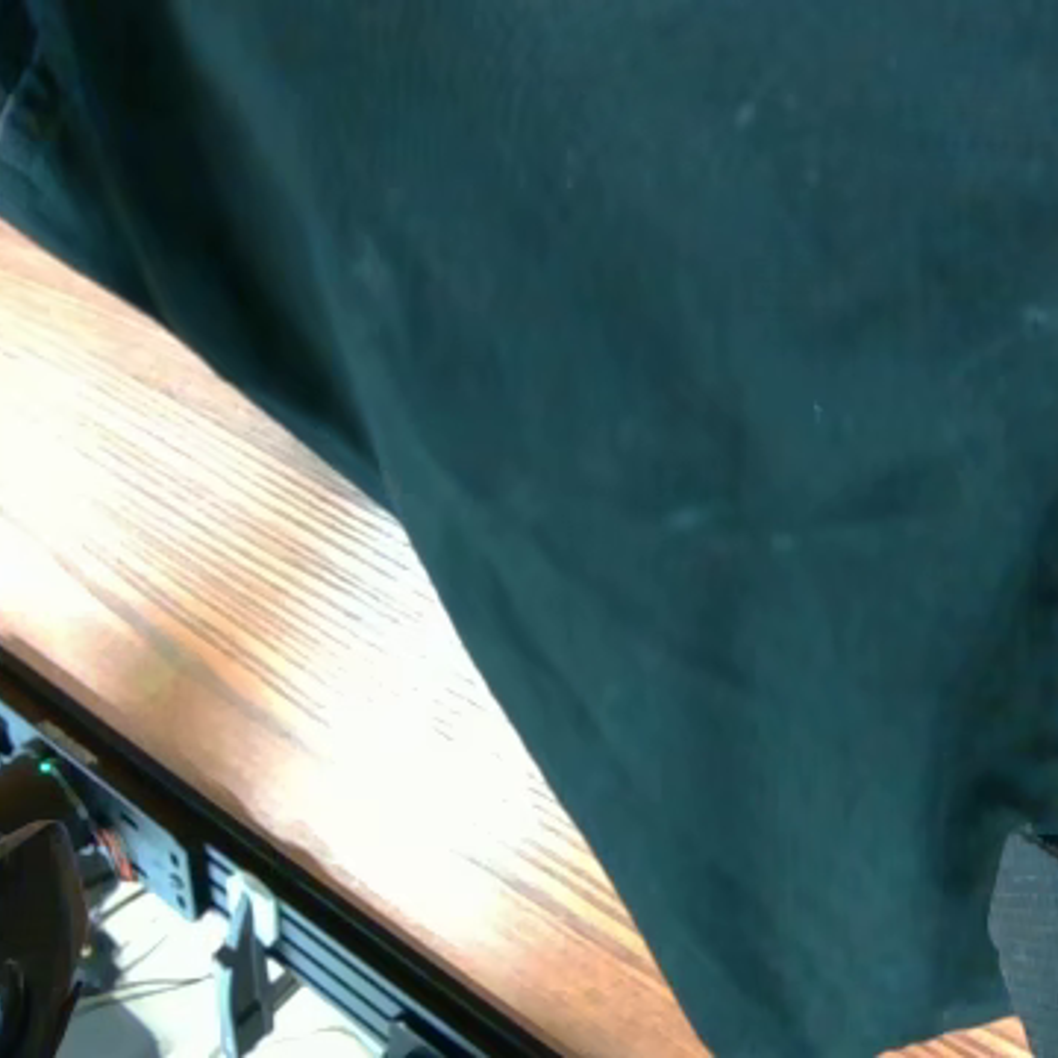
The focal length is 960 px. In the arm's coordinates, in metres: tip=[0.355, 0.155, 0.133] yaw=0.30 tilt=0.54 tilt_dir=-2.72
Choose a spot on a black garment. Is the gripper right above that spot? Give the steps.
Black garment: at (891, 354)
Spot straight below the gripper: (890, 442)
Error right in the image ≈ -0.003 m
Error up in the image ≈ 0.017 m
Image right, in the arm's axes = (cos(yaw), sin(yaw)) = (cos(0.30), sin(0.30)) = (0.955, 0.296)
Image up, in the arm's axes = (-sin(yaw), cos(yaw)) = (-0.296, 0.955)
Move = error right · image right + error up · image up = -0.003 · (0.955, 0.296) + 0.017 · (-0.296, 0.955) = (-0.008, 0.015) m
New position = tip + move = (0.355, 0.155) + (-0.008, 0.015) = (0.347, 0.170) m
Length of the move = √((-0.008)² + 0.015²) = 0.017 m
Lined up (within 0.02 m)? 0.017 < 0.02, so yes
